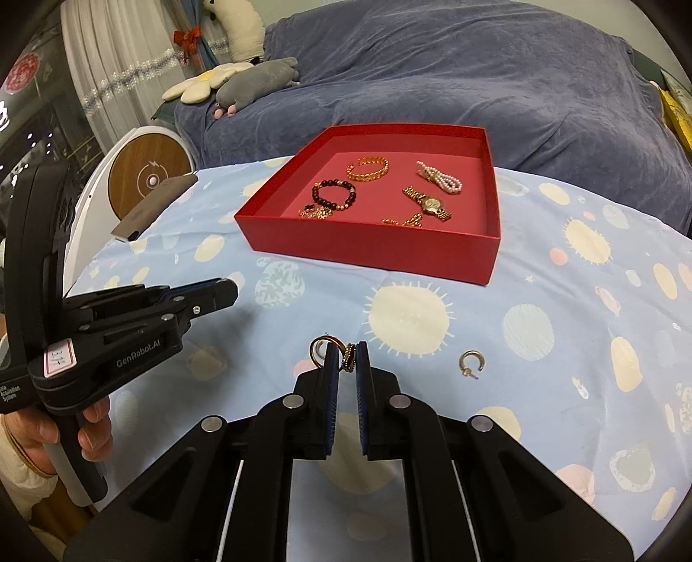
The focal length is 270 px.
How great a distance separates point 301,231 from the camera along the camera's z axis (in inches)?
8.88

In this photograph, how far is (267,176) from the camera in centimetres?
40.1

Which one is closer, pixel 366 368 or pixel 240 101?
pixel 366 368

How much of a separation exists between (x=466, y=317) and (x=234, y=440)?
17.2 cm

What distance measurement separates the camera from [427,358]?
0.17 metres

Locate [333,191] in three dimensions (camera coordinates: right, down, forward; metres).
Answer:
(-0.016, -0.114, 0.327)

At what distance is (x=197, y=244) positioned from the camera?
0.32 meters

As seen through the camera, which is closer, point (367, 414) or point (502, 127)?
point (367, 414)

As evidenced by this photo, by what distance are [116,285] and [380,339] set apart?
1.363ft

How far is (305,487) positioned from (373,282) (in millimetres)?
162

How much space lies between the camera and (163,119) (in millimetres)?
945

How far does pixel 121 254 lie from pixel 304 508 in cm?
50.6

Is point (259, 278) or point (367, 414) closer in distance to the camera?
point (367, 414)

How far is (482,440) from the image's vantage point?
0.06 m

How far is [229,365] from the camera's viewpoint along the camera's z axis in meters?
0.19

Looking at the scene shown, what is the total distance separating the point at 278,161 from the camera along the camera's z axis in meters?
0.42

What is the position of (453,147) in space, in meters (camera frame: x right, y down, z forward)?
(0.154, -0.190, 0.324)

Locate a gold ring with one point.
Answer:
(320, 349)
